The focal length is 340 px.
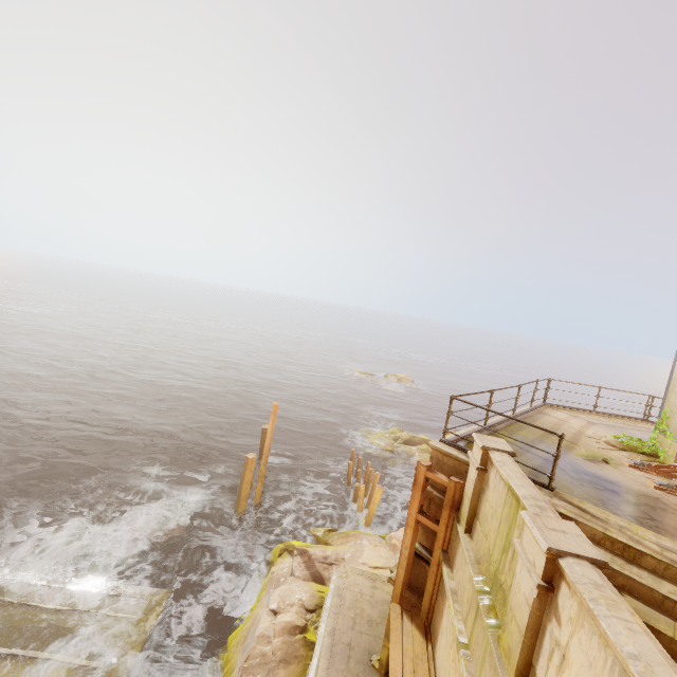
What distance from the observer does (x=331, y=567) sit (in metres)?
12.2

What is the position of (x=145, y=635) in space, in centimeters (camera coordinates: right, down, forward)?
(-569, 875, 998)

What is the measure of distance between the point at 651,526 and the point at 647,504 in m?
0.96

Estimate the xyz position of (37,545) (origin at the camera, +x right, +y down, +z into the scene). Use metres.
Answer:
(-11.31, 7.77, 12.72)

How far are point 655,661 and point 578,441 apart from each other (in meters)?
7.87

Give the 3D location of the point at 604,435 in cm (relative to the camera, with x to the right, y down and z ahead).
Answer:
(773, 281, 984)

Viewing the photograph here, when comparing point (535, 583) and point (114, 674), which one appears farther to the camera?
point (114, 674)

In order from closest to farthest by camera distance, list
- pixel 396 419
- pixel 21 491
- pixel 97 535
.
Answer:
pixel 97 535 → pixel 21 491 → pixel 396 419

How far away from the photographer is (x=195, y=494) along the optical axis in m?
18.1

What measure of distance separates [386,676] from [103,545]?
11917mm

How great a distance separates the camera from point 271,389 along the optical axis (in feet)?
129

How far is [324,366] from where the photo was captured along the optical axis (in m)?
58.0

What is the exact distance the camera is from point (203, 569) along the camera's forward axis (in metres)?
13.6

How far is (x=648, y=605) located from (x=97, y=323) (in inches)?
3003

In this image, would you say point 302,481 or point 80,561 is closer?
point 80,561

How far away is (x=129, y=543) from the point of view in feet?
44.5

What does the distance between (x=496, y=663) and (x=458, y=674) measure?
1585 mm

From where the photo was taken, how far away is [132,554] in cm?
1299

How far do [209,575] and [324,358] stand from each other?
5320cm

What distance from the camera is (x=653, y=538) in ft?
15.3

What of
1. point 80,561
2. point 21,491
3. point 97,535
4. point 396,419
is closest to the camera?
point 80,561

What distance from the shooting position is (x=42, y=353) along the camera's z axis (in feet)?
126

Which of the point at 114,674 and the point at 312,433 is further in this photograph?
the point at 312,433
